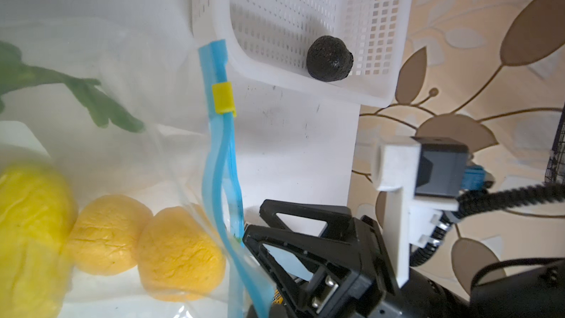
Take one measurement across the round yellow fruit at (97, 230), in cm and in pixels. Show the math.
True size ≈ 4.0 cm
Edges: (75, 223), (136, 244)
Apparent size = √((136 - 75)² + (244 - 223)²) = 65 px
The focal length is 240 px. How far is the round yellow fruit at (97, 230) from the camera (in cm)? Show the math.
Distance from the camera = focal length · true size / apparent size = 240 · 4.0 / 65 = 14.8 cm
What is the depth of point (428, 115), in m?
0.51
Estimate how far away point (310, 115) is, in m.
0.42
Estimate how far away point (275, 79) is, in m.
0.20
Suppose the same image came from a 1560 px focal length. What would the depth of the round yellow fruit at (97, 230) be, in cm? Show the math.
Distance from the camera = focal length · true size / apparent size = 1560 · 4.0 / 65 = 96.0 cm
